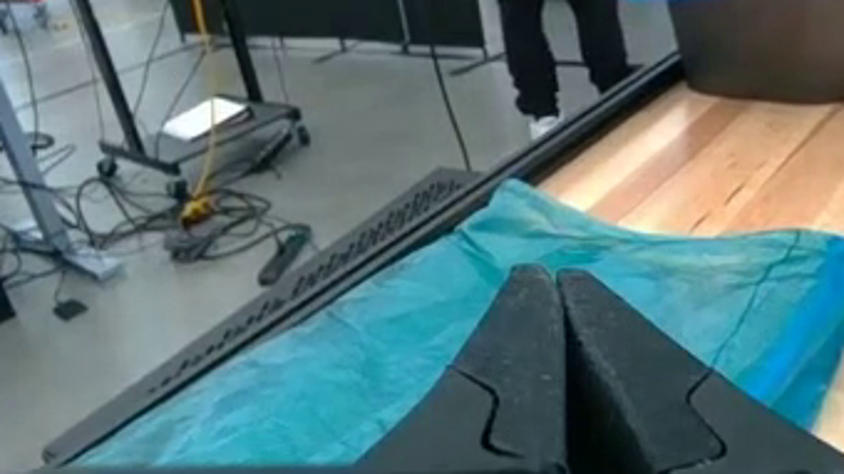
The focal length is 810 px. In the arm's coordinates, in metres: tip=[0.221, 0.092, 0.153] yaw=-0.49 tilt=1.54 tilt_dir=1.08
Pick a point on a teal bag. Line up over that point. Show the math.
Teal bag: at (688, 299)
Going straight down, the gripper lands: below the picture
Gap right in the picture ≈ 0.050 m
Gap up in the picture ≈ 0.208 m
Picture right, in the arm's axes = (cos(yaw), sin(yaw)) = (cos(-0.49), sin(-0.49)) = (0.882, -0.471)
Picture up, in the arm's axes = (-sin(yaw), cos(yaw)) = (0.471, 0.882)
Move = gap right × picture right + gap up × picture up = 0.050 × (0.882, -0.471) + 0.208 × (0.471, 0.882) = (0.142, 0.160) m
Goal = tip + move = (0.221, 0.092) + (0.142, 0.160) = (0.363, 0.252) m
Distance to move = √(0.142² + 0.160²) = 0.214 m
Already lined up (within 0.02 m)? 0.214 ≥ 0.02, so no
